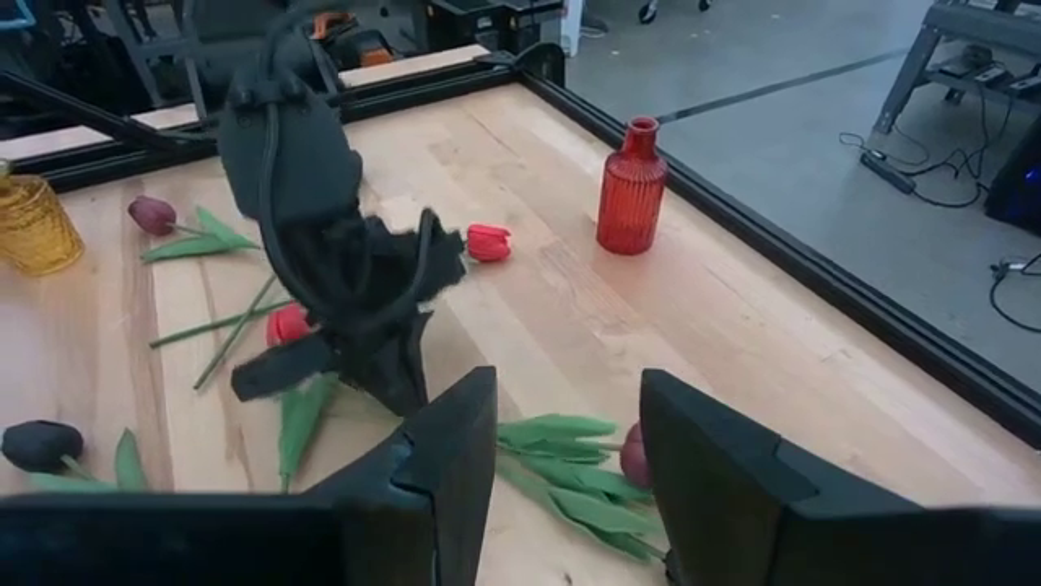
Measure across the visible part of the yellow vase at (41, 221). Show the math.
True size ≈ 9.3 cm
Opposite edges: (41, 178), (41, 274)
Size in pixels = 274 - 178 = 96 px
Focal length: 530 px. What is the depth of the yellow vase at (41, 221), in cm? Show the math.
Depth = focal length · true size / size in pixels = 530 · 9.3 / 96 = 51.3 cm
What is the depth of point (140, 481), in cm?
35.5
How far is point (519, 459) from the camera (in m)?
0.37
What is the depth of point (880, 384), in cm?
41.2
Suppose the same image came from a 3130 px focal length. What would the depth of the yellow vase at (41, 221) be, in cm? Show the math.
Depth = focal length · true size / size in pixels = 3130 · 9.3 / 96 = 303.2 cm
